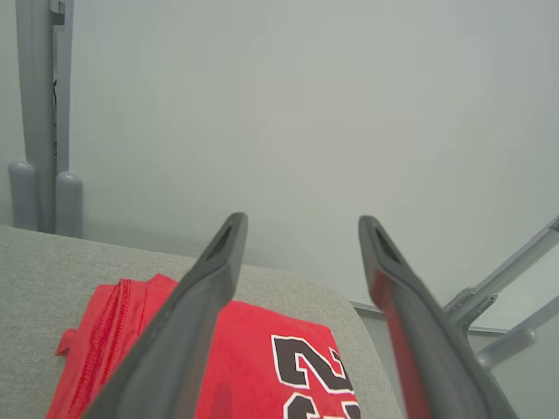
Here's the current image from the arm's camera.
Query: Estimate how far point (43, 102) lies from point (110, 135) in the physical scene. (Unit: cm) Just the number.
Result: 9.6
Query: Kindly provide the distance between point (392, 43) and point (432, 144). (Unit: cm) Just the number.
Result: 20.2
Query: What's the distance to point (392, 43) from the camera position, in cm? Just the number.
Result: 39.6
Query: What's the distance to point (485, 394) from the camera position, in cm? Just the number.
Result: 4.9
